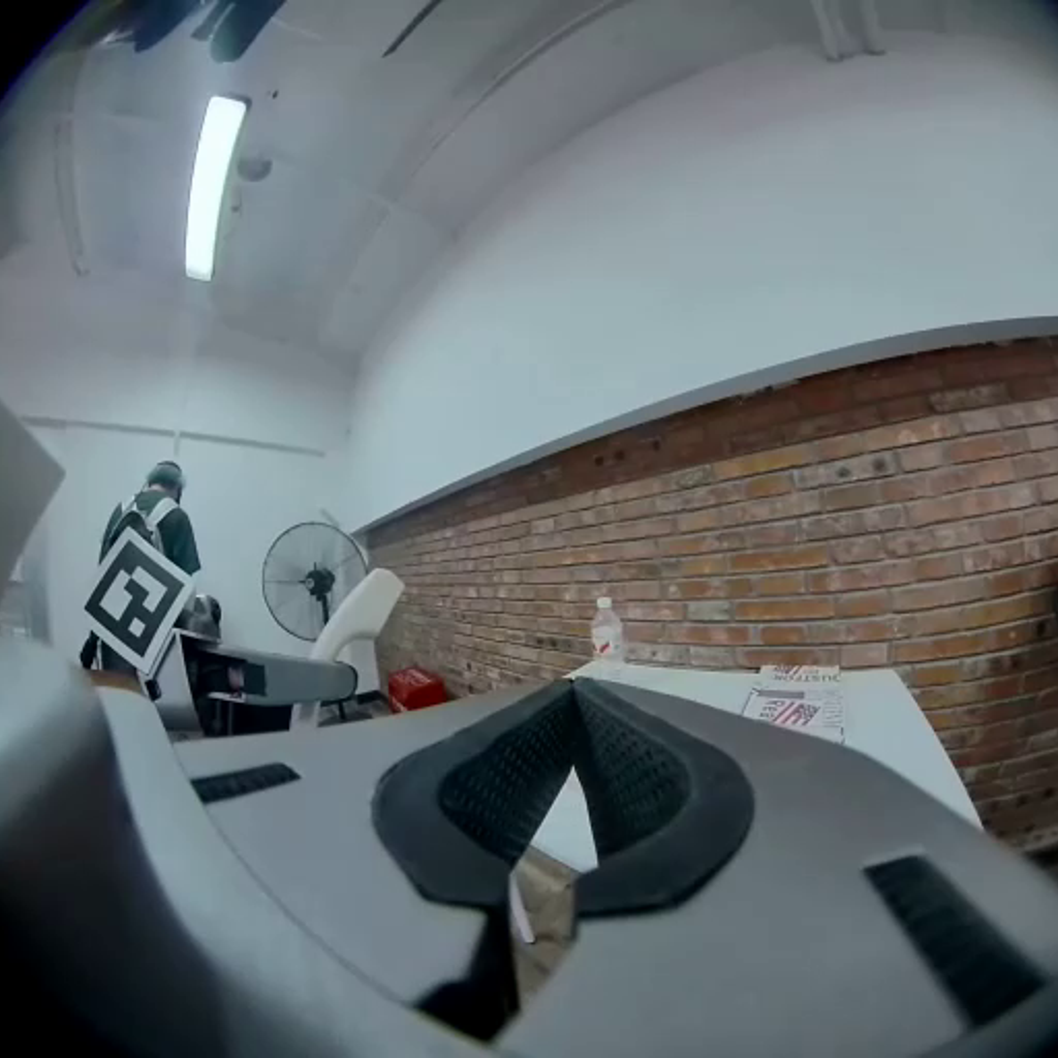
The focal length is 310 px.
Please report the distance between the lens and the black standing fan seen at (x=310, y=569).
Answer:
The depth of the black standing fan seen at (x=310, y=569) is 1.76 meters.
